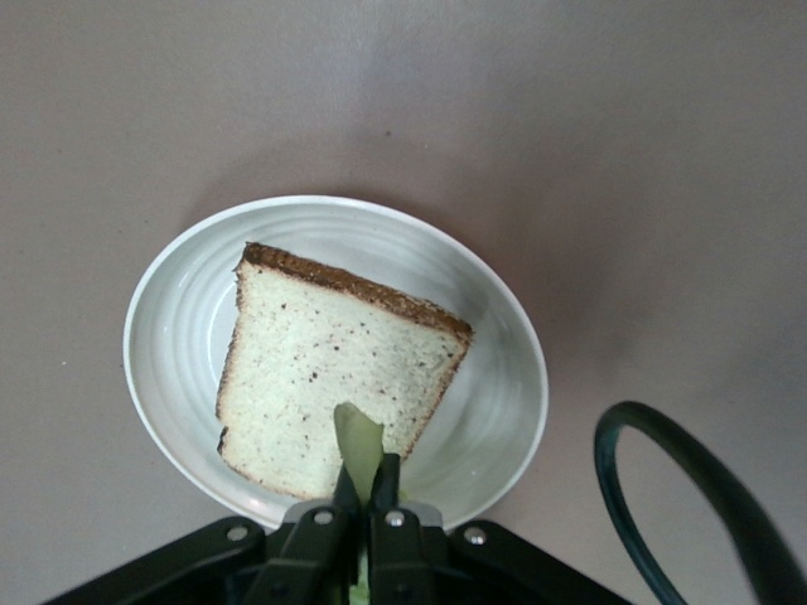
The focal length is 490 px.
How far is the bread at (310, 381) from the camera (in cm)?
23.7
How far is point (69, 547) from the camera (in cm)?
34.8
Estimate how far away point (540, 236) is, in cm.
21.0
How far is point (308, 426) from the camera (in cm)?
24.8
